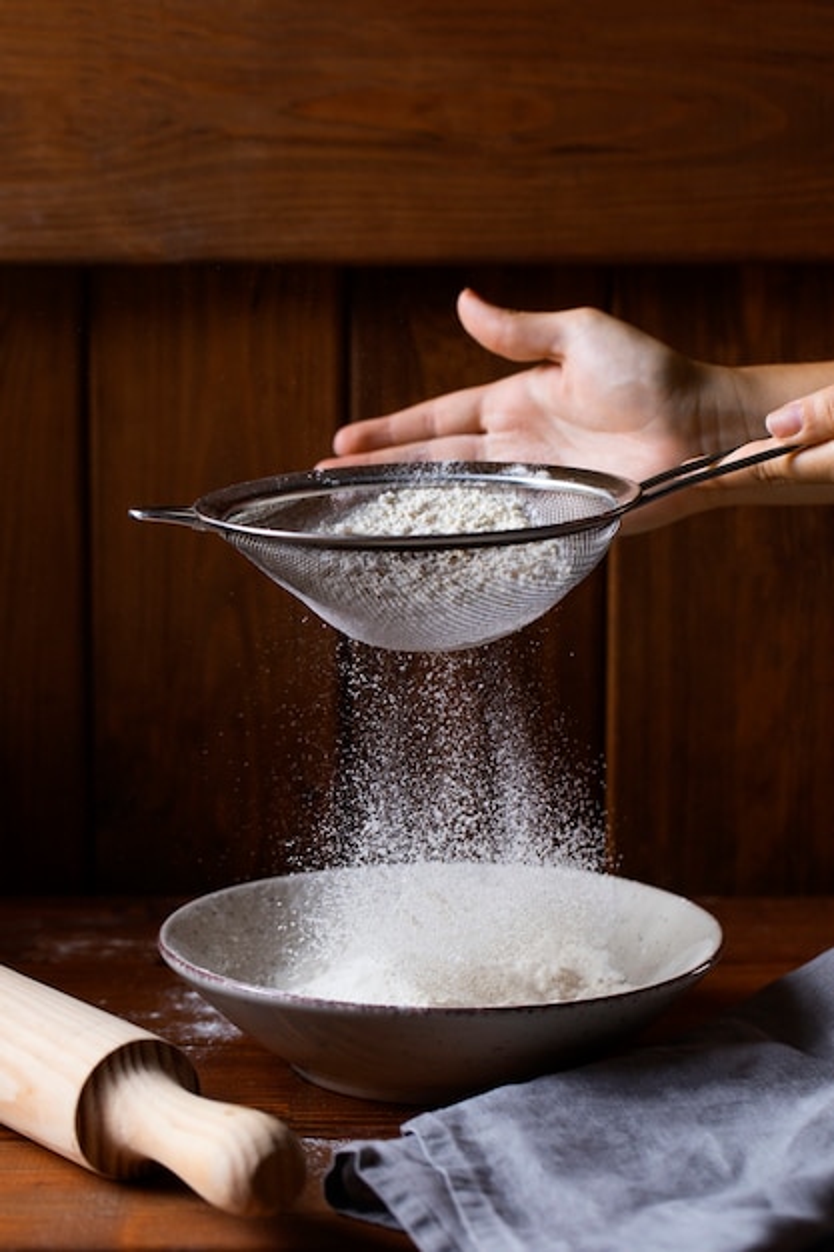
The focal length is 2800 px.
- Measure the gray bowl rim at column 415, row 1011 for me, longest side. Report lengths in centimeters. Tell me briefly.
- Around 22.0 cm, longest side.
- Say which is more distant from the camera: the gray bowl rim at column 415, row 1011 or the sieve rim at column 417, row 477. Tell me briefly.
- The sieve rim is further.
